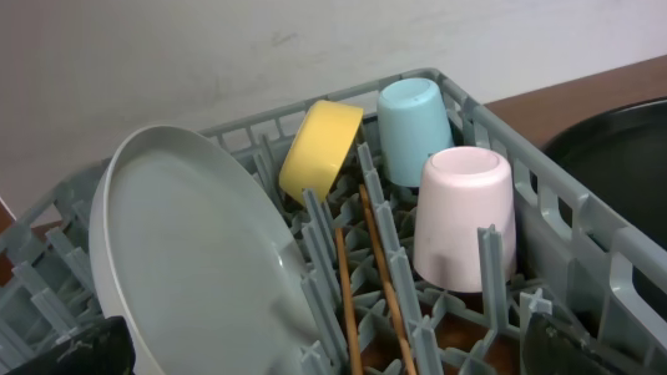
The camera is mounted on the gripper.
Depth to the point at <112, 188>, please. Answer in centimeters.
Somewhere near 18.9 centimeters.
